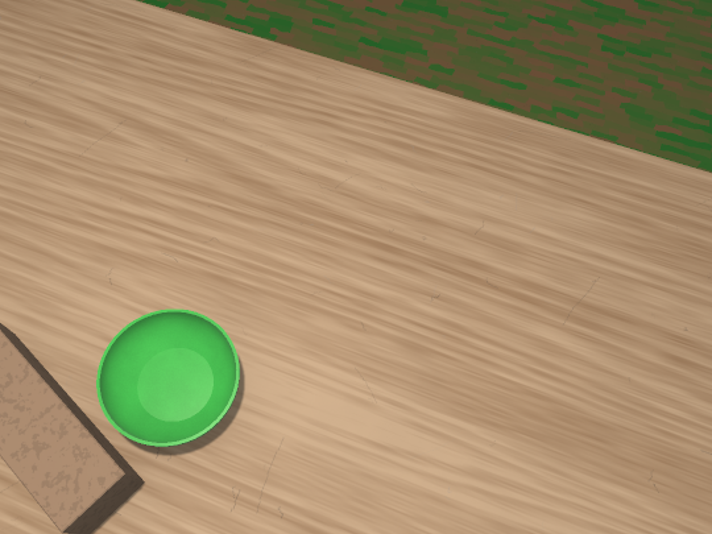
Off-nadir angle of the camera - 28 degrees
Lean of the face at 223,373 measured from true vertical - 53 degrees
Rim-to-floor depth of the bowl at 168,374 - 0.9 in
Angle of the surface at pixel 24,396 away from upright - 90 degrees
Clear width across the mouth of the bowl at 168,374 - 3.4 in
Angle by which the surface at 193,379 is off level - 0 degrees
